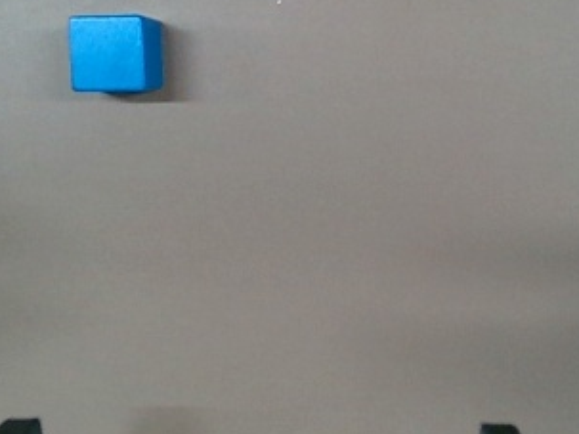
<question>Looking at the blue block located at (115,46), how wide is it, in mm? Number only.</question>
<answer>58</answer>
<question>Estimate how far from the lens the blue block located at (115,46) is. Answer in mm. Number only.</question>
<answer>479</answer>
